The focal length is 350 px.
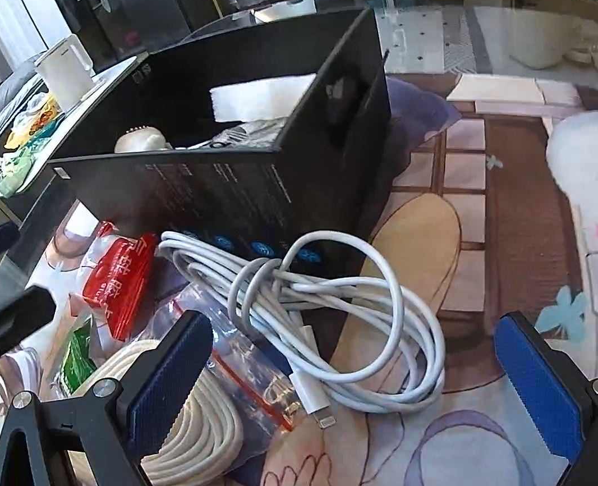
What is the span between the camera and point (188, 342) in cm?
9.7

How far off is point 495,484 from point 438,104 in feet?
0.681

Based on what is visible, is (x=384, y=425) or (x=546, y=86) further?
(x=546, y=86)

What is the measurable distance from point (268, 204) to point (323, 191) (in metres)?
0.020

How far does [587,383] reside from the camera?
0.054m

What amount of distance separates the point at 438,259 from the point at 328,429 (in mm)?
82

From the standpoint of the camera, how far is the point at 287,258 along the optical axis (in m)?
0.125

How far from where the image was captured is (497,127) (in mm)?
167

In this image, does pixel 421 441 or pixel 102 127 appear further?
pixel 102 127

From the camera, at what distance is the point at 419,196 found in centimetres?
15.8

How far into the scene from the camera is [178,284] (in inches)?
6.93

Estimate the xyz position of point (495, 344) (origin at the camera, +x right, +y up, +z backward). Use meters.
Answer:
(0.071, -0.039, -0.109)

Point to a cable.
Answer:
(338,325)

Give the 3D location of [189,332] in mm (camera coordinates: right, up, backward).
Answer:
(-34, -27, -99)

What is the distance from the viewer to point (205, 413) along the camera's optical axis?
11.5 cm

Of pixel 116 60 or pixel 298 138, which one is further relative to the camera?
pixel 116 60

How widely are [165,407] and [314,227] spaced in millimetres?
77

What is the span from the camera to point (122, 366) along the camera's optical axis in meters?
0.123
